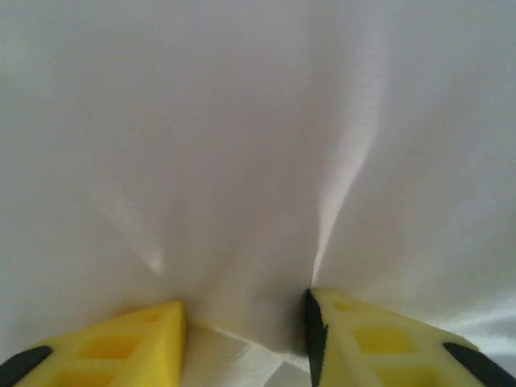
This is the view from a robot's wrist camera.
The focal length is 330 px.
| the t-shirt seen at column 244, row 107 from gripper fingertips (m) | 0.055 |
